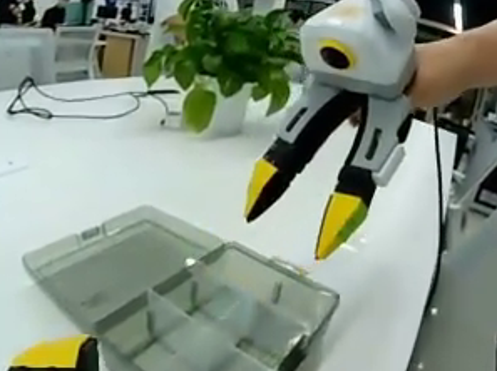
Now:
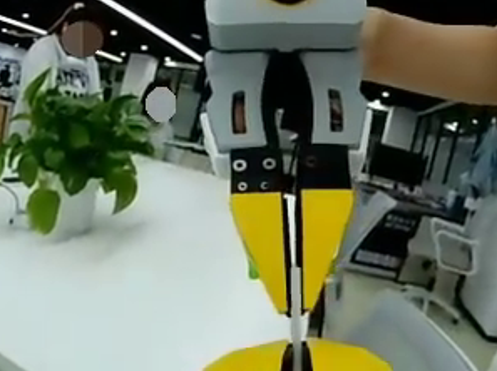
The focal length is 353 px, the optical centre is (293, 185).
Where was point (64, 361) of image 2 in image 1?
[222, 226]
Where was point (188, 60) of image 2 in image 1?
out of view
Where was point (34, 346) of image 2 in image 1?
[193, 214]
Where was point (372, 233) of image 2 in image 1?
out of view
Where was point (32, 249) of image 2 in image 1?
[185, 144]
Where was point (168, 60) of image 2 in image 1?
out of view
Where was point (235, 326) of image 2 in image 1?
[378, 216]
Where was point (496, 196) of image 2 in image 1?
out of view
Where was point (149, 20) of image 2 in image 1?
out of view
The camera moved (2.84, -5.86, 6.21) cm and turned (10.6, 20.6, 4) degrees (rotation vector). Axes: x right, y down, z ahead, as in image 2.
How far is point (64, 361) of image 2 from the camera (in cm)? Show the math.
In image 1: (222, 226)
Lens distortion: too large to triangulate
Depth by eye ~ 29.0 cm
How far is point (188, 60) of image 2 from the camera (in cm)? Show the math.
In image 1: out of view, so can't triangulate
Depth by eye ~ 503.3 cm
